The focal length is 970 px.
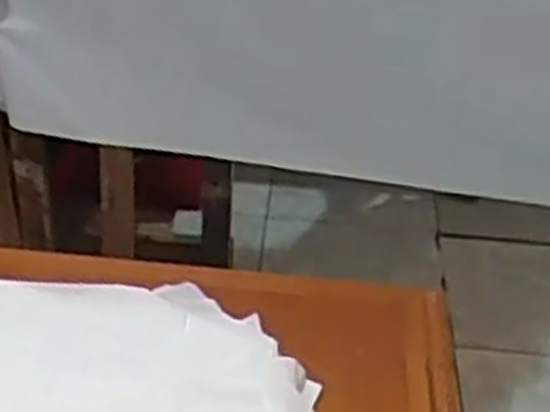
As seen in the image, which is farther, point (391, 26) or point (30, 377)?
point (391, 26)

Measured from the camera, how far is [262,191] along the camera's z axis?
7.766ft

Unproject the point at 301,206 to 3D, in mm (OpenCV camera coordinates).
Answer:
(63, 0, 2365)

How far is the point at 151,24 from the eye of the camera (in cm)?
103.0

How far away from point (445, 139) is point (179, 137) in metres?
0.320

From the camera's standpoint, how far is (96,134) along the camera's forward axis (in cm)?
118.4

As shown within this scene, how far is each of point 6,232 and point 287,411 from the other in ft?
2.377

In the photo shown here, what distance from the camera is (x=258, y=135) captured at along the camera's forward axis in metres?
1.180

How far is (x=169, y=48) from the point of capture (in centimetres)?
104.8

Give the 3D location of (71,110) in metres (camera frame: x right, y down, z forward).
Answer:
(-0.248, -0.117, 1.165)

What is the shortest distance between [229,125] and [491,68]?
0.301 m

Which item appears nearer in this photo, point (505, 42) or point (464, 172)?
point (505, 42)

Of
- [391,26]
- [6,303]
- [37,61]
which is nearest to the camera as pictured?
[6,303]

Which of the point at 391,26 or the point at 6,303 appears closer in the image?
the point at 6,303

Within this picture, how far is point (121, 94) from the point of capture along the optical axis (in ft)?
3.722

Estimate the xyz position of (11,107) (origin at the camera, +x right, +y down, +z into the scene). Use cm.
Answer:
(-32.2, -12.1, 116.3)

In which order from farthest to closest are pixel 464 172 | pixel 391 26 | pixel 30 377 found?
pixel 464 172 > pixel 391 26 > pixel 30 377

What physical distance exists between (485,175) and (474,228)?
1.090 metres

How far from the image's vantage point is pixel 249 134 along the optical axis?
1178mm

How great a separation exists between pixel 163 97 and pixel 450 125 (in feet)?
1.115

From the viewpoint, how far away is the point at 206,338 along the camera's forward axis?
0.782 meters

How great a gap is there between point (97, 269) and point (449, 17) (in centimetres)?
41.8

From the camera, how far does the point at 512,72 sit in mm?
1110
